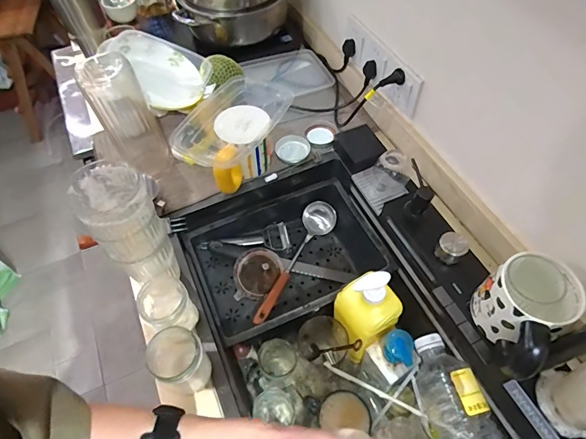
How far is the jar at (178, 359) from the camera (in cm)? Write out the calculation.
Endpoints: (179, 326), (179, 392)
Physical size ≈ 8.6 cm
Size in pixels = 392 − 326 = 66 px
Focal length ≈ 390 px
Distance from the camera = focal length × physical size / size in pixels = 390 × 8.6 / 66 = 50.8 cm
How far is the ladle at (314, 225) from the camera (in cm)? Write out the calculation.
Endpoints: (335, 210), (252, 320)
Physical size ≈ 27.0 cm
Size in pixels = √((335 − 252)² + (320 − 210)²) = 138 px
Distance from the camera = focal length × physical size / size in pixels = 390 × 27.0 / 138 = 76.3 cm
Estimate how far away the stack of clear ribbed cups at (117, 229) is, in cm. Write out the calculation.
Endpoints: (105, 160), (139, 282)
Physical size ≈ 17.1 cm
Size in pixels = √((139 − 105)² + (282 − 160)²) = 127 px
Distance from the camera = focal length × physical size / size in pixels = 390 × 17.1 / 127 = 52.5 cm
